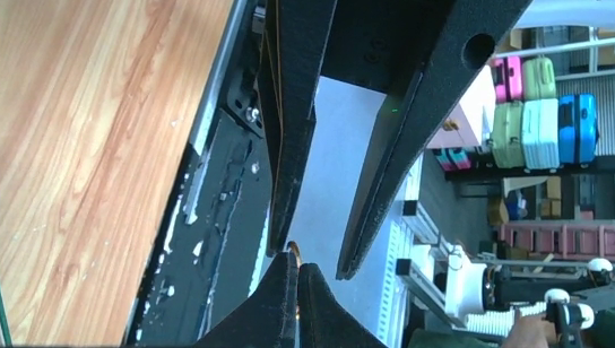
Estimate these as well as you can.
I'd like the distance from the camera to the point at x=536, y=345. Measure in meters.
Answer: 0.88
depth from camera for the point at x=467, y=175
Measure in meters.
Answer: 4.14
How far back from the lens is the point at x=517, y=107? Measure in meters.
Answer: 3.97
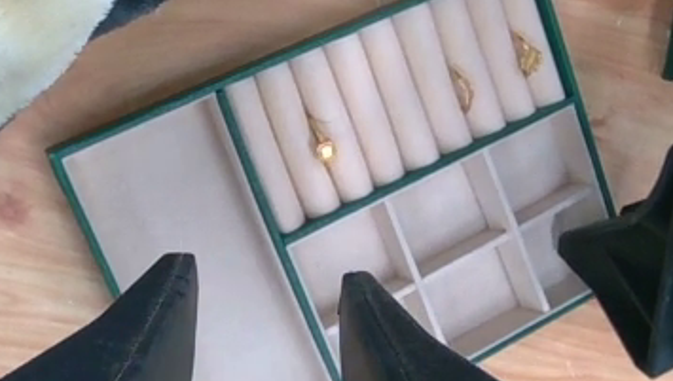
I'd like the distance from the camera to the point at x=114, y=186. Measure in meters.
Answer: 0.31
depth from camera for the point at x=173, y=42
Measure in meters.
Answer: 0.32
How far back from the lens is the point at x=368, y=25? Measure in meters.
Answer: 0.33
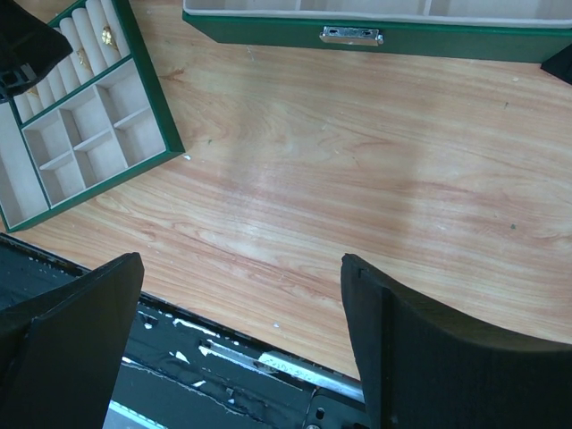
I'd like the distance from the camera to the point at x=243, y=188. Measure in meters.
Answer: 0.32
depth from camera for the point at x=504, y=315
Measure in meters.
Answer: 0.28
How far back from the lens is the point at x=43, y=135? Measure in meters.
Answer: 0.36
